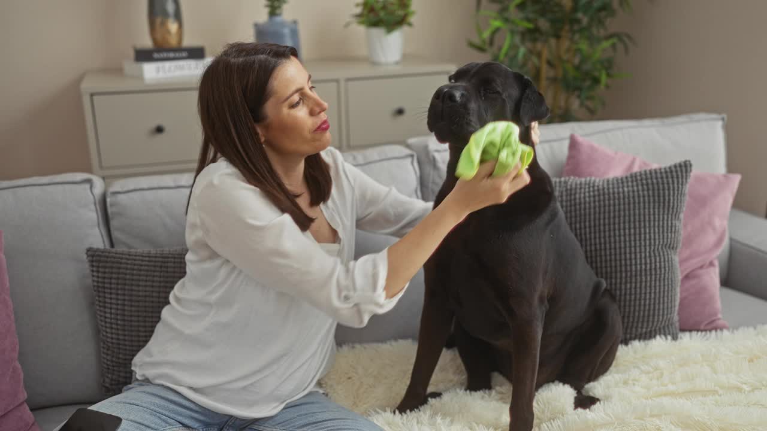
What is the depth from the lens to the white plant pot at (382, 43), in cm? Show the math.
Edges: (367, 45), (403, 45)
Real size parallel to the image plane ≈ 15.0 cm
Apparent size = 403 - 367 = 36 px
Focal length ≈ 730 px
Depth = focal length · real size / apparent size = 730 · 15.0 / 36 = 304.2 cm
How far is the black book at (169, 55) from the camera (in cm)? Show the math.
Edges: (133, 55), (205, 53)
Real size parallel to the image plane ≈ 27.2 cm
Apparent size = √((205 - 133)² + (55 - 53)²) = 72 px
Depth = focal length · real size / apparent size = 730 · 27.2 / 72 = 275.8 cm
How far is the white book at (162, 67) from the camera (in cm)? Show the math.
Edges: (123, 71), (206, 67)
Real size parallel to the image plane ≈ 31.6 cm
Apparent size = √((206 - 123)² + (71 - 67)²) = 83 px
Depth = focal length · real size / apparent size = 730 · 31.6 / 83 = 277.9 cm
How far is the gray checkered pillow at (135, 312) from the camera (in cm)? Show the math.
Edges: (113, 248), (113, 395)
Real size parallel to the image plane ≈ 30.9 cm
Apparent size = 395 - 248 = 147 px
Depth = focal length · real size / apparent size = 730 · 30.9 / 147 = 153.4 cm
